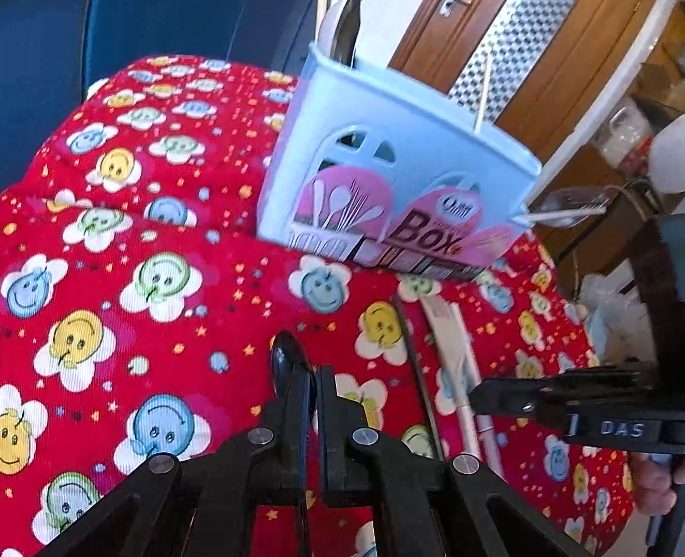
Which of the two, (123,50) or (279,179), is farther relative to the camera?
(123,50)

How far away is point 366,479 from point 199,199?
197 mm

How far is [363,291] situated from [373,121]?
0.097 metres

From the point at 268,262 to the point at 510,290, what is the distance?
0.708ft

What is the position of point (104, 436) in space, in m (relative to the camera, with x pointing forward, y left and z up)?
(0.087, 0.091, -0.061)

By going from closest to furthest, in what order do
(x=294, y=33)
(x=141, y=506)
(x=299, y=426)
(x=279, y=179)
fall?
(x=141, y=506) → (x=299, y=426) → (x=279, y=179) → (x=294, y=33)

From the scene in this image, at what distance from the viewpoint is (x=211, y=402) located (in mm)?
117

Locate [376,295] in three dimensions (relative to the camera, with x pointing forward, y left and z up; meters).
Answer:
(0.193, -0.020, -0.010)

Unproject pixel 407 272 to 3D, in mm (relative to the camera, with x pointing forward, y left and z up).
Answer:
(223, -46, 4)

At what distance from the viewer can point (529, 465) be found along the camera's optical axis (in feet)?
0.526

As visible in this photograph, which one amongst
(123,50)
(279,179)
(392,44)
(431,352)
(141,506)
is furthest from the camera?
(392,44)

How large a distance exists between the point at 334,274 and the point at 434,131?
0.323ft

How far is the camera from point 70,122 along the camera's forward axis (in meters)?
0.167

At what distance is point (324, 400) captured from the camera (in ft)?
0.309

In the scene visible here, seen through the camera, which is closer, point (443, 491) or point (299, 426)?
point (443, 491)

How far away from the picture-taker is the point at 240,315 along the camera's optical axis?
0.147 metres

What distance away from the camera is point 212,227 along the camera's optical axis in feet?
0.628

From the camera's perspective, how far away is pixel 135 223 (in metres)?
0.151

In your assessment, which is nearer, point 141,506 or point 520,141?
point 141,506

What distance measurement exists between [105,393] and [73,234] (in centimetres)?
9.1

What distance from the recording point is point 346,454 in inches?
2.95

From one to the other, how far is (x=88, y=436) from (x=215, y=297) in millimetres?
90

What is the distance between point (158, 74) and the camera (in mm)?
264
